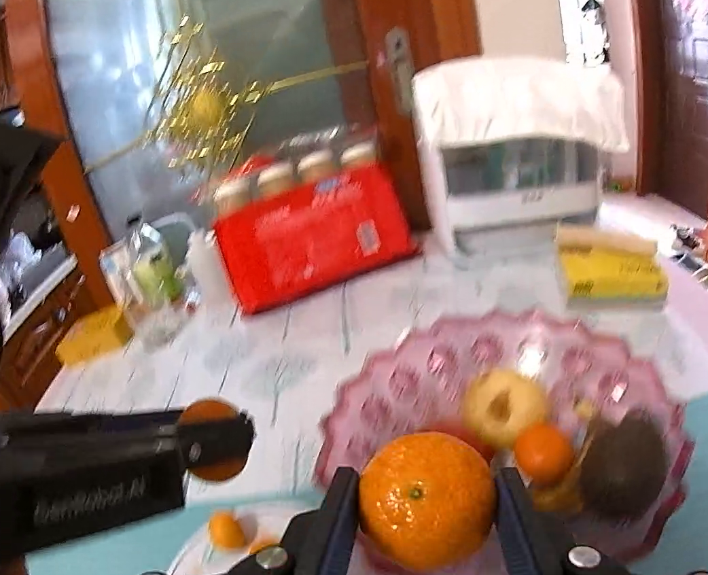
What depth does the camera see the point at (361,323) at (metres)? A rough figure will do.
Approx. 0.54 meters.
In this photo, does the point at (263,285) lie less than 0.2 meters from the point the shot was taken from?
No.
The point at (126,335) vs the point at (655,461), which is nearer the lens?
The point at (655,461).
